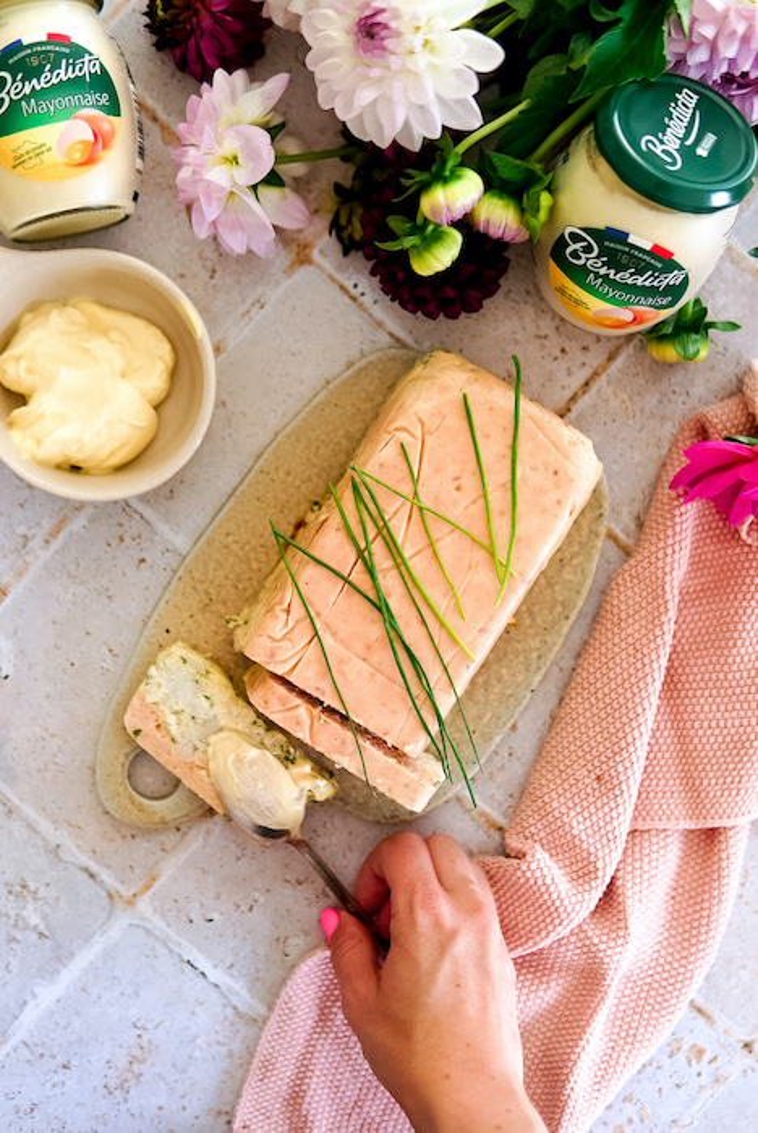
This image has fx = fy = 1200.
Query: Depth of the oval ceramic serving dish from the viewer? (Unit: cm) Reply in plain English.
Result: Looks like 62.6 centimetres.
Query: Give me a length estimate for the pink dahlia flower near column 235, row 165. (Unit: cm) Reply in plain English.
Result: 8.4 centimetres, roughly.
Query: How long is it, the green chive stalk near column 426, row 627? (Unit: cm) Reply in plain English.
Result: 16.3 centimetres, roughly.
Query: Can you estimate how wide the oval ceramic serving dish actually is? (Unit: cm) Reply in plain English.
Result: Maybe 20.8 centimetres.
